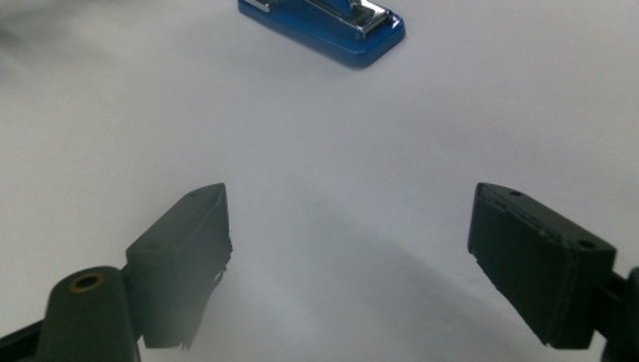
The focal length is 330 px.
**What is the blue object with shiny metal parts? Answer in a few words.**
A stapler

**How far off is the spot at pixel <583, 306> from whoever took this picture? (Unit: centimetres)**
6.5cm

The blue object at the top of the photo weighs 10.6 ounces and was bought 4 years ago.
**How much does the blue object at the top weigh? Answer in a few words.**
10.6 ounces

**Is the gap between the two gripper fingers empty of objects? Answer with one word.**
Yes

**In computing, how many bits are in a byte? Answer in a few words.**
Eight bits

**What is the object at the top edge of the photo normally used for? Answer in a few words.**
Fastening sheets of paper together

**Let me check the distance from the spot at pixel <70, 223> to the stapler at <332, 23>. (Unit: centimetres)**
18.8cm

